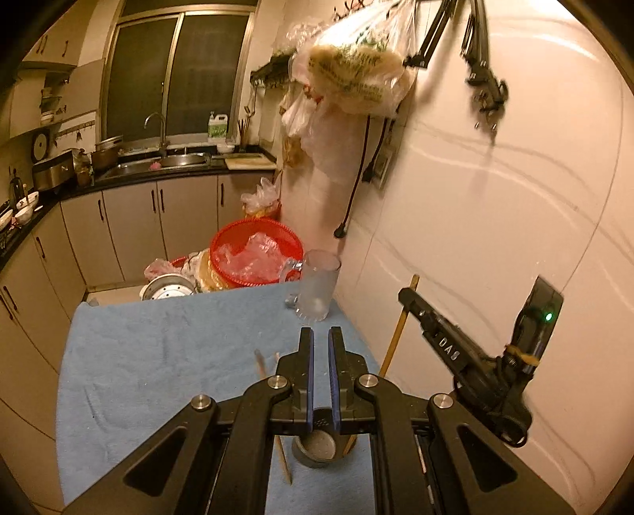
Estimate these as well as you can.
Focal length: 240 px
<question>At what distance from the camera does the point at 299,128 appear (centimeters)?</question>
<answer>approximately 77.7 cm</answer>
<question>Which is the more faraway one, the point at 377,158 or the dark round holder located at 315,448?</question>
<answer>the point at 377,158</answer>
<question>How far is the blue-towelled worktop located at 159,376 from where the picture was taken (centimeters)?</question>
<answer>approximately 35.2 cm</answer>
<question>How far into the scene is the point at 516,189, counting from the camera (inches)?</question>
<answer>approximately 10.6 in</answer>
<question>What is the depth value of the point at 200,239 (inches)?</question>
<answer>approximately 55.4 in</answer>
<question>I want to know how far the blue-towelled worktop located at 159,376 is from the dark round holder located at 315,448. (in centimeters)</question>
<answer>approximately 30.7 cm</answer>
